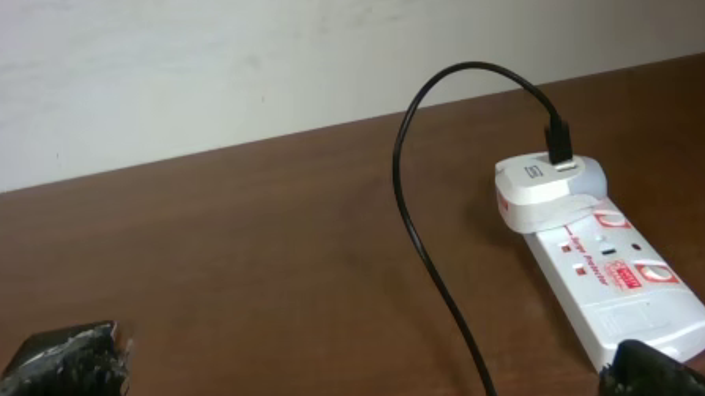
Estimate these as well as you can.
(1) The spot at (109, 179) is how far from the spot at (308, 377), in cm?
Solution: About 43.1 centimetres
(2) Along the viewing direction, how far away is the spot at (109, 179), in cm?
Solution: About 62.7 centimetres
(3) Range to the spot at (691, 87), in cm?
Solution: About 53.2 centimetres
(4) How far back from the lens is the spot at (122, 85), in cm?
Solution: About 59.2 centimetres
